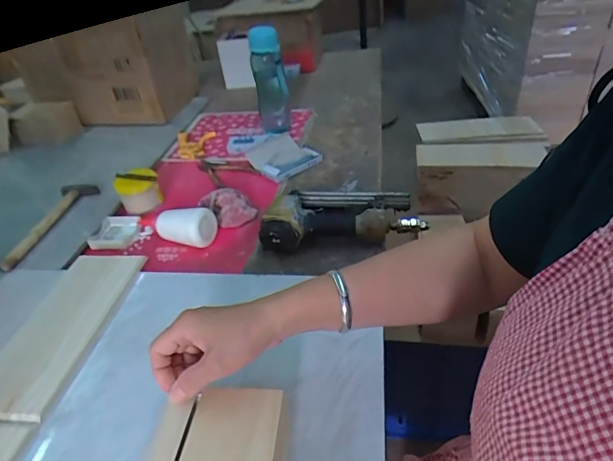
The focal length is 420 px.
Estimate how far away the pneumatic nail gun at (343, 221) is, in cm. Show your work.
Endpoints: (259, 242), (424, 221)
Actual size: about 27.6 cm
Size in the image = sqrt((424 - 259)^2 + (242 - 221)^2) = 166 px
Depth = focal length * actual size / size in the image = 420 * 27.6 / 166 = 69.8 cm
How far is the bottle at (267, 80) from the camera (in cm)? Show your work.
Endpoints: (260, 25), (279, 133)
Actual size: about 25.8 cm
Size in the image = sqrt((279 - 260)^2 + (133 - 25)^2) = 110 px
Depth = focal length * actual size / size in the image = 420 * 25.8 / 110 = 98.5 cm
